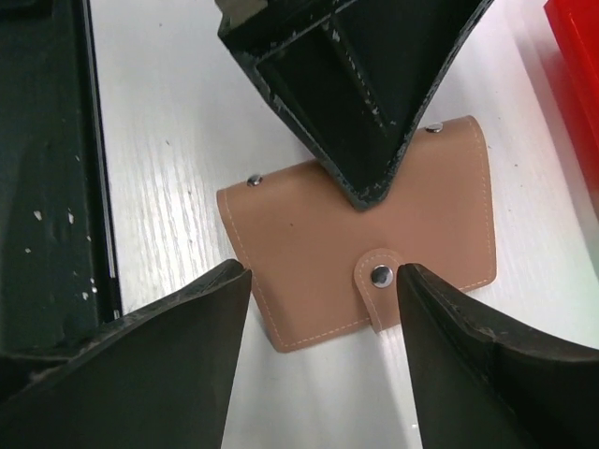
Q: Say how far the surface at (x=291, y=352) is from the card holder @ (x=309, y=243).
A: ~5.2 cm.
Q: Say how far the surface at (x=8, y=188) is from the surface at (x=583, y=242).
A: ~28.5 cm.
Q: Say how far the surface at (x=496, y=137) is from the surface at (x=217, y=395).
A: ~18.8 cm.
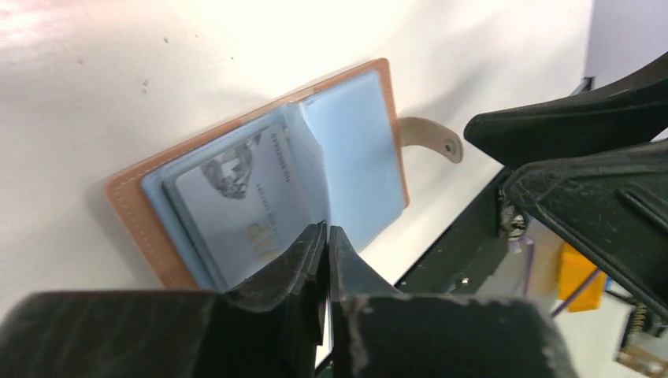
Q: Say how far the card holder @ (x=130, y=196) is from the raised blue inner leaf @ (x=302, y=150).
A: ~7.8 cm.
Q: Say how far the surface at (x=580, y=163) is from the silver-grey credit card @ (x=235, y=204).
A: ~13.6 cm.
Q: Say how far the surface at (x=422, y=86) is from the surface at (x=90, y=109).
A: ~19.9 cm.
